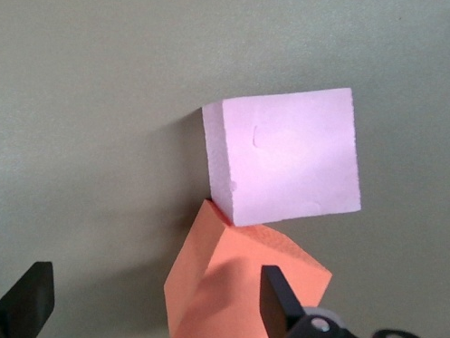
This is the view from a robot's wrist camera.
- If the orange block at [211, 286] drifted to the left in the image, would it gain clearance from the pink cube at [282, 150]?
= yes
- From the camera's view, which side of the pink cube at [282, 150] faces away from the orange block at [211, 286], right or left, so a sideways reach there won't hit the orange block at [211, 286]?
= right
